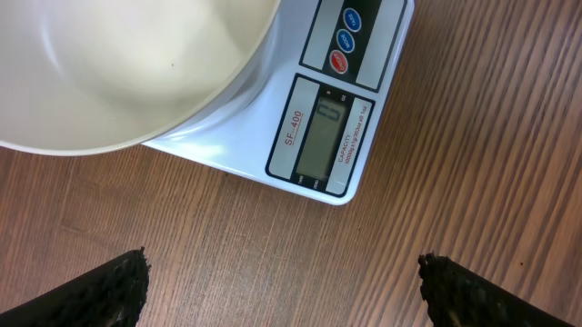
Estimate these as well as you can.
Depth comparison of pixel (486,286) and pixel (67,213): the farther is pixel (67,213).
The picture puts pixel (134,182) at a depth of 21.1 centimetres.
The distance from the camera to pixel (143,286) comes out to 9.4 centimetres.
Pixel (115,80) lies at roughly 17.5 centimetres from the camera.
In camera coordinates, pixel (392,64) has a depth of 19.3 centimetres.
